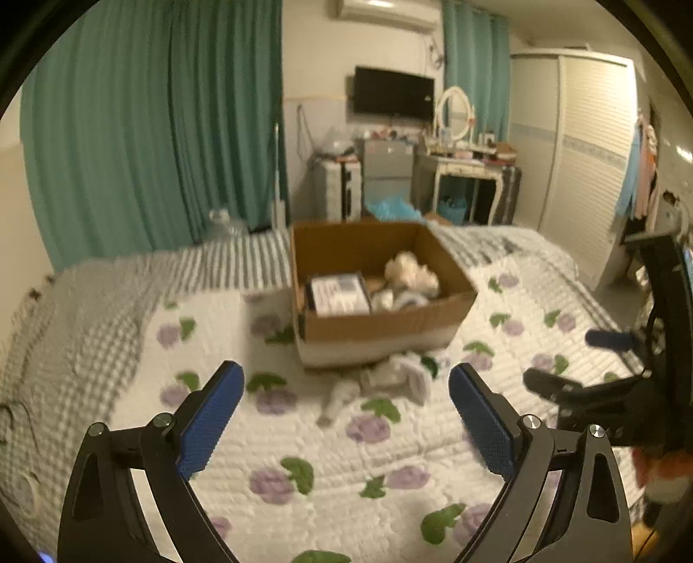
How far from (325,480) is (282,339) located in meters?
0.199

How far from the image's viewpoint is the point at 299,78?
61.69 inches

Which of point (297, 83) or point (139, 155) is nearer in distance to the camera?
point (139, 155)

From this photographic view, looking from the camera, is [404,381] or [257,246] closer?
[404,381]

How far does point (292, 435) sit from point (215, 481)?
0.106 m

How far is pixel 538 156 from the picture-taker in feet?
5.906

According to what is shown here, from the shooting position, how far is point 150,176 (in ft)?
4.075

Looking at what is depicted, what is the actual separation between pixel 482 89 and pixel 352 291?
8.939 feet

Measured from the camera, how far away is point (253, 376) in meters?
0.314

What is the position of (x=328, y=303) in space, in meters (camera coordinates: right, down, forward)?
(-0.018, 0.015, 0.339)

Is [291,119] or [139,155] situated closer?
[139,155]

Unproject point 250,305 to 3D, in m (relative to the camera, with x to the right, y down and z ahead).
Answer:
(-0.148, 0.022, 0.408)

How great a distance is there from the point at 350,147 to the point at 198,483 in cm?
194.3

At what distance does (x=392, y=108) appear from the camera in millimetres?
1791

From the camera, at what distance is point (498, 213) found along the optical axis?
2189mm

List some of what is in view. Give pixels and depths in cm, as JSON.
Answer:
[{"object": "crumpled pale cloth", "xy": [390, 379], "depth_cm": 30.6}, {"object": "cardboard box", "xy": [381, 321], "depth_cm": 27.1}, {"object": "white label", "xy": [340, 295], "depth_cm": 35.1}, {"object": "flowered quilt", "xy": [303, 442], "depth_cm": 25.4}]

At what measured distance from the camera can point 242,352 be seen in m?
0.341

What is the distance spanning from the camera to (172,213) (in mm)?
1621
